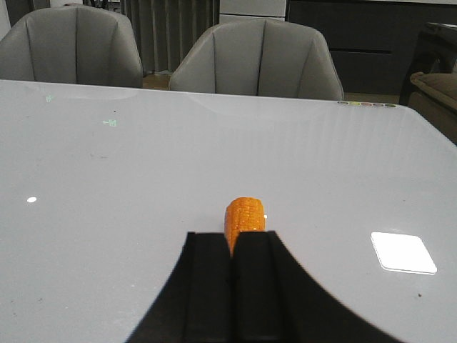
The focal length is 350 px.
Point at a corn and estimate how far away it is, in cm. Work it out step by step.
Location: (245, 216)
Edges: (224, 226), (264, 223)
Span in the image = sqrt((264 - 224)^2 + (226 - 223)^2) = 40 px
True span: about 4.1 cm
Depth = focal length * true span / span in the image = 350 * 4.1 / 40 = 35.9 cm
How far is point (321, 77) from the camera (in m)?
0.93
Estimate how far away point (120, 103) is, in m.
0.80
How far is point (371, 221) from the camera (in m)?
0.43
